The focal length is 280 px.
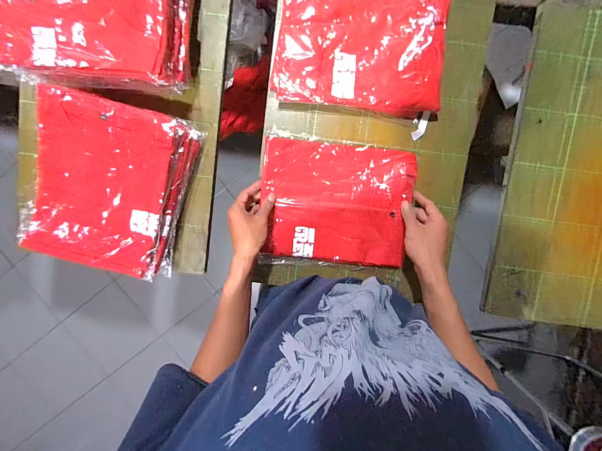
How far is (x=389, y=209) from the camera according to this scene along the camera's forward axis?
52.4 cm

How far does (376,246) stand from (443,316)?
6.59 inches

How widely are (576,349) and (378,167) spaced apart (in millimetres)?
1675

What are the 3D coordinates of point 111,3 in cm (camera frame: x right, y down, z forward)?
(-29.7, -34.8, 43.8)

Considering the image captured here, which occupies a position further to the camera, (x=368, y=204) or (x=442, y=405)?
(x=368, y=204)

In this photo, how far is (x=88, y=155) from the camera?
1.627 feet

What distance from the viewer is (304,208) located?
1.791ft

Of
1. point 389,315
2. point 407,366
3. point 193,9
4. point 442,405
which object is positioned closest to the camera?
point 442,405

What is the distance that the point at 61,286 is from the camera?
1.685 meters

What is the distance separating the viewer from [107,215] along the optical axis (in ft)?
1.659

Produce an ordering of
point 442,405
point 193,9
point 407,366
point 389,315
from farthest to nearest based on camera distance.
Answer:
point 193,9 → point 389,315 → point 407,366 → point 442,405

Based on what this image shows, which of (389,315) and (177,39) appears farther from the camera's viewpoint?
(177,39)

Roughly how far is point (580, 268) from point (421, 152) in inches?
15.26

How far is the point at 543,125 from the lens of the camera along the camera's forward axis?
1.760 ft

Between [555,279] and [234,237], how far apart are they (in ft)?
2.065

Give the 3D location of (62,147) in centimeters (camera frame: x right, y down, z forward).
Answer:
(-42.4, -13.9, 49.8)

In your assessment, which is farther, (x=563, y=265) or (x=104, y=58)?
(x=563, y=265)

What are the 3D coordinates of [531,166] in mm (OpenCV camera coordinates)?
(444, -113, 538)

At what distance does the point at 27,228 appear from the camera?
515 mm

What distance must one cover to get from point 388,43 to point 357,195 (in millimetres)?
273

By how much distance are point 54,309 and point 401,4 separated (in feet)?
7.392

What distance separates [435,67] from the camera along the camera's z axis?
0.491 metres

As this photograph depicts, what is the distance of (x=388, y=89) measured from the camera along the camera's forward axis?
51.1 centimetres
